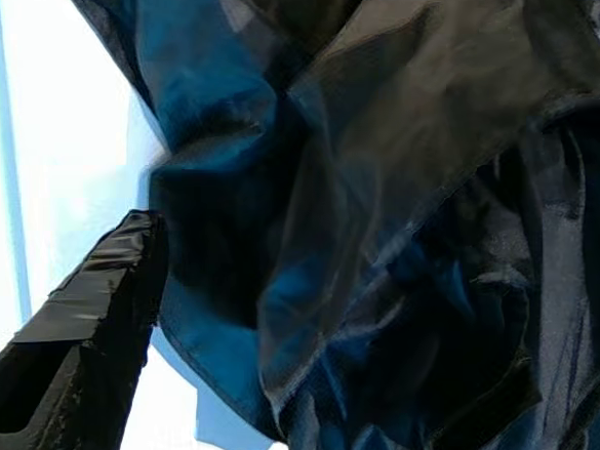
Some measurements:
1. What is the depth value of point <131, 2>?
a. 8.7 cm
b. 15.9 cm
b. 15.9 cm
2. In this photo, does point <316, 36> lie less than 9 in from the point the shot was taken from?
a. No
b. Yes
b. Yes
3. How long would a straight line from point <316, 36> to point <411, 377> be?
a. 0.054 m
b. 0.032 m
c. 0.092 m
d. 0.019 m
c. 0.092 m
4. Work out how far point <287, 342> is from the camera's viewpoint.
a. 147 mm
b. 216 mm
a. 147 mm
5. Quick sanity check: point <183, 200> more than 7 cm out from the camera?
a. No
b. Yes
b. Yes
